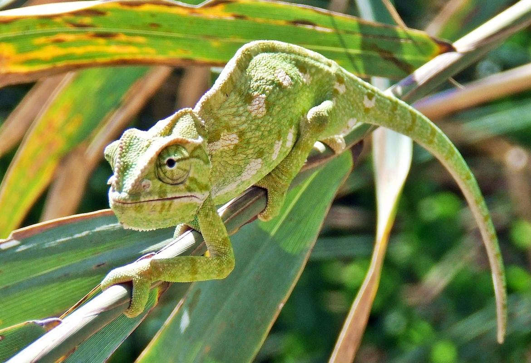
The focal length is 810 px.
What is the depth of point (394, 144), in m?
0.316
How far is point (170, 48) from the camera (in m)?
0.285
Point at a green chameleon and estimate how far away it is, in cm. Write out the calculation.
Position in the image: (258, 152)
Edges: (111, 190), (433, 124)
Span in pixels = √((433 - 111)² + (190 - 124)²) = 329 px
Real span ≈ 9.5 cm
Distance from the camera = focal length × real span / span in pixels = 810 × 9.5 / 329 = 23.4 cm
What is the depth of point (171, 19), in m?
0.276
